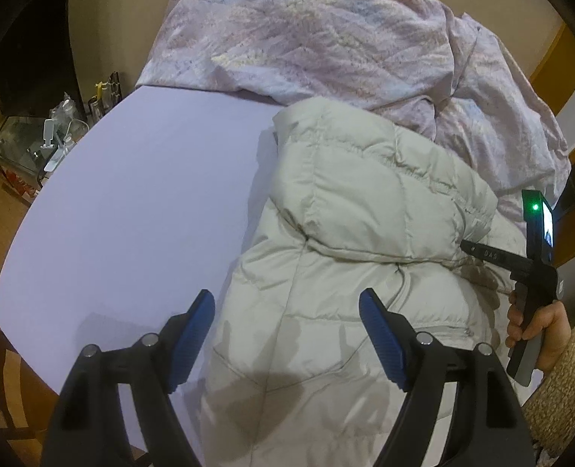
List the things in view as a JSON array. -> ["pale patterned fabric", "smooth lavender sheet", "black gripper jaws", "black hand-held device", "hand"]
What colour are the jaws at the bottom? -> Black
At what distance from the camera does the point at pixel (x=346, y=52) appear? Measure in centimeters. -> 28.1
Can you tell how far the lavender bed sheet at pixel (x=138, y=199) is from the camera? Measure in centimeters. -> 21.5
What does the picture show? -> Pale patterned fabric lies folded and rumpled over a smooth sheet, with gripper jaws in front and a hand holding a device at the right.
